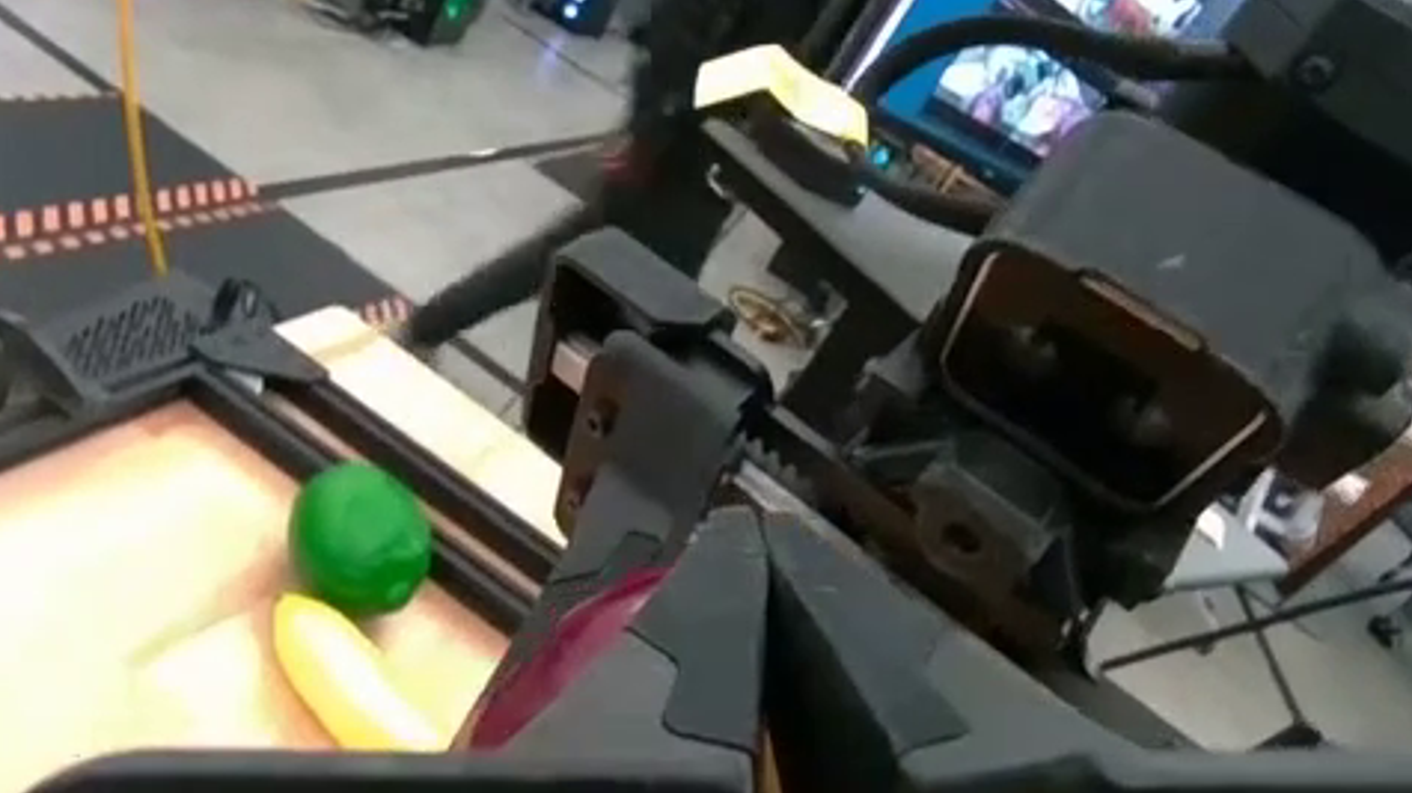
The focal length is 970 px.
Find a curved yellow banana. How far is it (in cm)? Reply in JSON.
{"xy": [331, 657], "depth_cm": 43.0}
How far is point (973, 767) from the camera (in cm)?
5.5
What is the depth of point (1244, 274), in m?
0.14
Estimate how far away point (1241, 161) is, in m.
0.18
